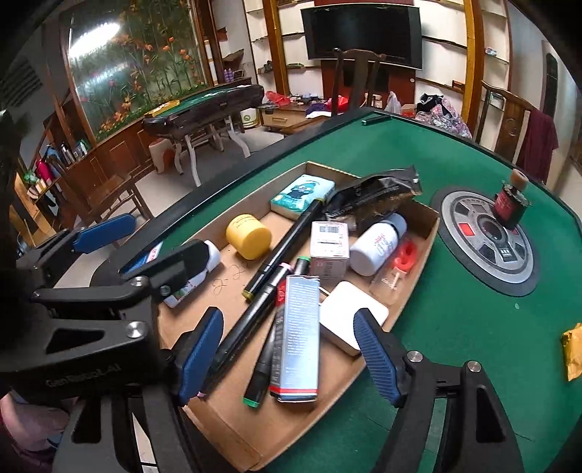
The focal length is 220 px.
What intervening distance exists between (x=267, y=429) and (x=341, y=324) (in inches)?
4.16

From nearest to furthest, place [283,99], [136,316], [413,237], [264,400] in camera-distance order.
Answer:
[136,316], [264,400], [413,237], [283,99]

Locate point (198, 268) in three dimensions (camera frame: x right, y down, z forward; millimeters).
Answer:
(-47, 9, 111)

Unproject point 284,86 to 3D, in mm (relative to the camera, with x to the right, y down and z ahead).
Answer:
(-43, -2129, 2313)

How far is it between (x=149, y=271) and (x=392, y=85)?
8.089 feet

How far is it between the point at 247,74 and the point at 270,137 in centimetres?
133.2

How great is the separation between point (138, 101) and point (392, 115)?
288.0 centimetres

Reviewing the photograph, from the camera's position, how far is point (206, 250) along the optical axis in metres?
0.114

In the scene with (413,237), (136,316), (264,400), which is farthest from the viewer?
(413,237)

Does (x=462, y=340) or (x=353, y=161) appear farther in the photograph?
(x=353, y=161)

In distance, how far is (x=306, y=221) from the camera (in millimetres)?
247

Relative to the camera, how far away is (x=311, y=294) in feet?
0.545

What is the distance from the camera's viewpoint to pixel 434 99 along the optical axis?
3.884 feet

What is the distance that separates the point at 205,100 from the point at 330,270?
1661mm

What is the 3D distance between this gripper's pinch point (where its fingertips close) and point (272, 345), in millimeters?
57

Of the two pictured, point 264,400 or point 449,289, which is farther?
point 449,289

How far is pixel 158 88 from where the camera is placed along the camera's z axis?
1.915 m

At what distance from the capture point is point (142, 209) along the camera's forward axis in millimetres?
1492

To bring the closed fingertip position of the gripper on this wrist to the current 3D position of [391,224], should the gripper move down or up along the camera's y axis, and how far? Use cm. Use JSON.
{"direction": "up", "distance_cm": 6.5}

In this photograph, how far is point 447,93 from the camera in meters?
1.268

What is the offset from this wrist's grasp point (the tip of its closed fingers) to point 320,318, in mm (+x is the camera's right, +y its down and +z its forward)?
(25, 17, 40)

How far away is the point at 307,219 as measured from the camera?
0.814 ft

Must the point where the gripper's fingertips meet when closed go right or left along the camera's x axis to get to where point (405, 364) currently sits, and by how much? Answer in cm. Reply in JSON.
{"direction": "right", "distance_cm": 4.3}

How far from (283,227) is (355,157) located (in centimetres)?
23.2

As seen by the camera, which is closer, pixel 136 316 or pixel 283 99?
pixel 136 316

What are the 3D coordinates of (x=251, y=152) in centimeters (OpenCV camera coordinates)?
(-38.2, -104.6, 218.6)

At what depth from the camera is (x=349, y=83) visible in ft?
6.033
